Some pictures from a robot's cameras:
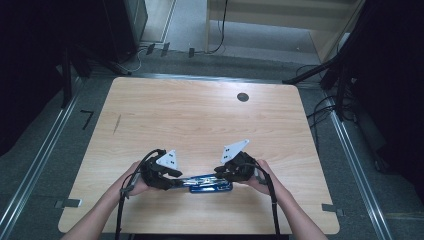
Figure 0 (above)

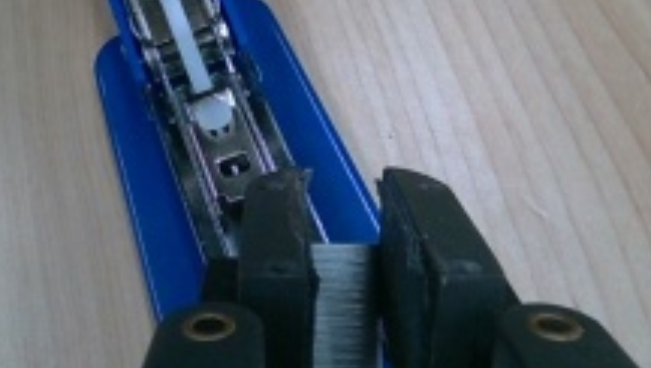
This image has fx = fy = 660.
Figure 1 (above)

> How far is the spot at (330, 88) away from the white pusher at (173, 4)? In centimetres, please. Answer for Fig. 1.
4.7
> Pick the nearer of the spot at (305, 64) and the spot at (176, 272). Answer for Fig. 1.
spot at (176, 272)
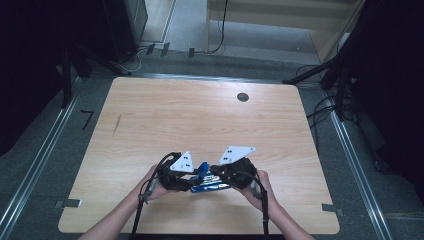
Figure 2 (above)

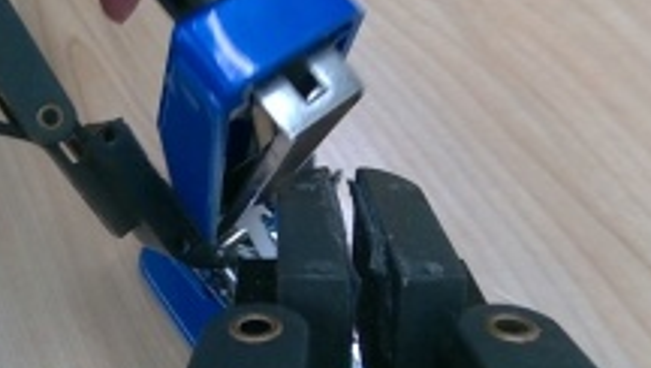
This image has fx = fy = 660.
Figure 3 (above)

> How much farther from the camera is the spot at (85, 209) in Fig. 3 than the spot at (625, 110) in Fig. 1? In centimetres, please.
4.5
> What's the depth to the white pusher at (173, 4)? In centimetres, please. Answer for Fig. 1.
14.3
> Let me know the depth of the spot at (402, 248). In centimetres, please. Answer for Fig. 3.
8.0
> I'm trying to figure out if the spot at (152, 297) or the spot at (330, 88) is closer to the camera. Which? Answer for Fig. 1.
spot at (152, 297)
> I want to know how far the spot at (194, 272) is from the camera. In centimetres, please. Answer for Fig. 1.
13.8
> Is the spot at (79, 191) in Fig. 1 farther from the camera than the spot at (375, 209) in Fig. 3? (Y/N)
Y.
